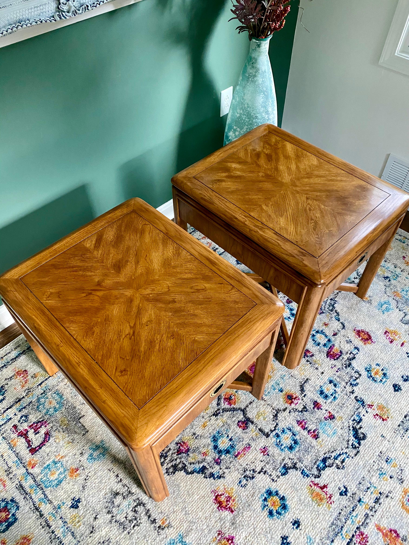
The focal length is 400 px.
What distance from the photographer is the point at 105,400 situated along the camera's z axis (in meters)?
0.86

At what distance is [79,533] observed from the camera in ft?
3.59

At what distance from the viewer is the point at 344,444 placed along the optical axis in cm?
124

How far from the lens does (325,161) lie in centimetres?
138

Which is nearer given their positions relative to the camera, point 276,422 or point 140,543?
point 140,543

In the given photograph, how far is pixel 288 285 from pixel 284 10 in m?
0.94

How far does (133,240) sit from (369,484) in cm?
98

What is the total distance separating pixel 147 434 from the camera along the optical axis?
818mm

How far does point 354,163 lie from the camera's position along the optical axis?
204 cm

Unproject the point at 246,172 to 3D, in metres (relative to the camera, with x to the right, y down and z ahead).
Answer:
(0.14, -0.33, 1.34)

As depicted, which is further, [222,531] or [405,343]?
[405,343]

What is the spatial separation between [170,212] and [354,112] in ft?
3.21

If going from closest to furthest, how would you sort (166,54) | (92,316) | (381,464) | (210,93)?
(92,316), (381,464), (166,54), (210,93)

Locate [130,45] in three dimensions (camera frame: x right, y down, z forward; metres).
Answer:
(-0.24, -0.74, 1.32)

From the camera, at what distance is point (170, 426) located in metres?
0.86

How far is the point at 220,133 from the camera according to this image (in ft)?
6.35

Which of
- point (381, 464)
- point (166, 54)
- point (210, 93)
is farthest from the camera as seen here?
point (210, 93)

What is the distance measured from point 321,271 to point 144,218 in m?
0.55

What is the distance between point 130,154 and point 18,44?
566mm

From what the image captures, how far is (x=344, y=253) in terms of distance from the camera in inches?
43.8

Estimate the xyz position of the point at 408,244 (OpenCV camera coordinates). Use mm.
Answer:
(922, -124, 1824)

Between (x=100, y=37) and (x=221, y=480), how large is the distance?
1375 millimetres

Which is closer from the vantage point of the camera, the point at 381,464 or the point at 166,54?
the point at 381,464
